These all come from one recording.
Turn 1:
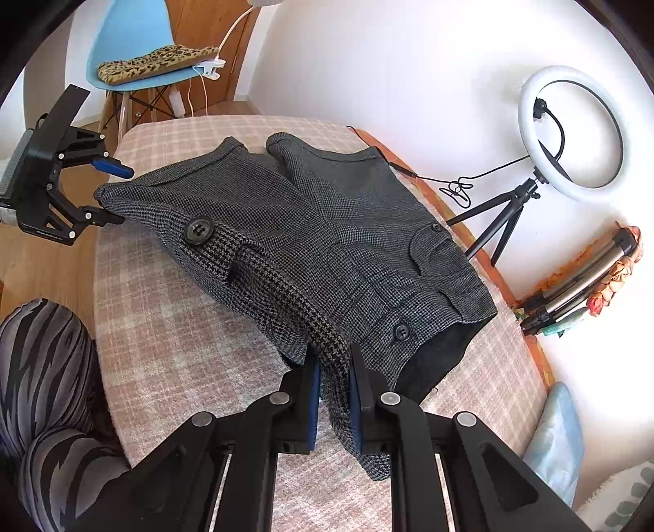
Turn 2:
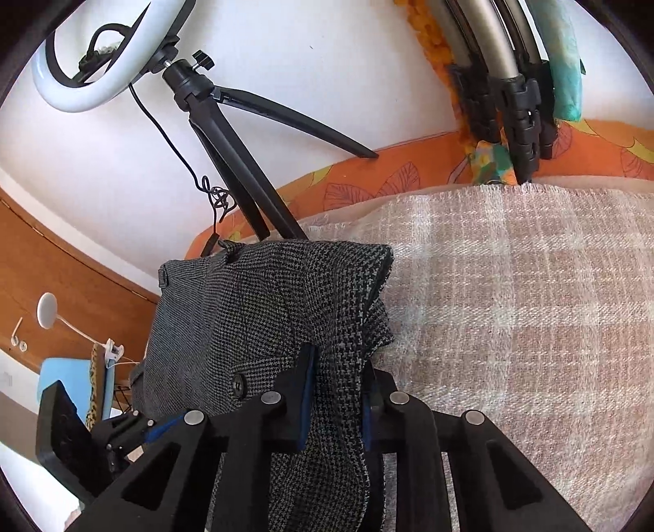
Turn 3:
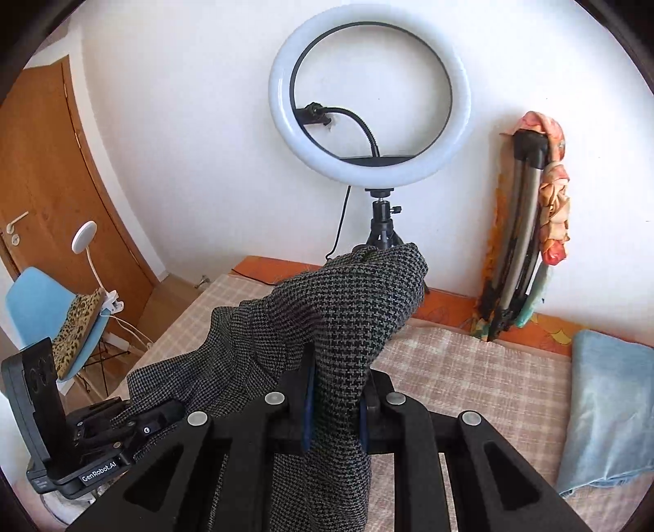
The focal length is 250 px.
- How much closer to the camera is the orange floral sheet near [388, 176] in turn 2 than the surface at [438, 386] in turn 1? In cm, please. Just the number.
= 4.4
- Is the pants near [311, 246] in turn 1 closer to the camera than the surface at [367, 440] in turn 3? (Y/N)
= N.
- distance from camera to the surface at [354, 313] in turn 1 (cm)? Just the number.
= 23.9
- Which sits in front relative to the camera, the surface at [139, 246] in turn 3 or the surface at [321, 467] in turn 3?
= surface at [321, 467] in turn 3
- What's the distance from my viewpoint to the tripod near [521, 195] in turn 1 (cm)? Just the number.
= 32.5
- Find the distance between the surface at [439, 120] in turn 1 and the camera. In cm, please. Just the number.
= 47.1
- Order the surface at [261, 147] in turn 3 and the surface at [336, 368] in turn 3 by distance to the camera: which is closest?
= surface at [336, 368] in turn 3
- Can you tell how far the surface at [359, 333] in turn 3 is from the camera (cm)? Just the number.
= 9.2
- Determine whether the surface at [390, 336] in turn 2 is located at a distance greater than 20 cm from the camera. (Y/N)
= N.
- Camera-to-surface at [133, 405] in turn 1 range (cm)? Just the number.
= 13.4
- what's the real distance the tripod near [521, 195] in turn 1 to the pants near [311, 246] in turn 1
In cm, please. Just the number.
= 37.5
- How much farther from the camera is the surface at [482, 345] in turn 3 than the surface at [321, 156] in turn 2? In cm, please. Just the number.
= 6.0
